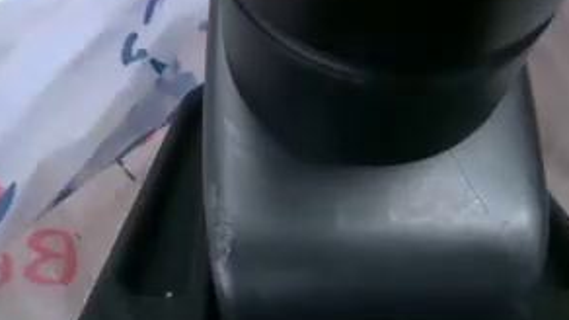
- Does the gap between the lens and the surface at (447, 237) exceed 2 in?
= yes
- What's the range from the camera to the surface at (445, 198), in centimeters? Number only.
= 7.3
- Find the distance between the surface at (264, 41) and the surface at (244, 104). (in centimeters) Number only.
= 1.4
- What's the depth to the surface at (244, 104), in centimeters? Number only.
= 7.3
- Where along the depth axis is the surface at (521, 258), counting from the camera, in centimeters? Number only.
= 7.3
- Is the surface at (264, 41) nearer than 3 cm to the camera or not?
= no
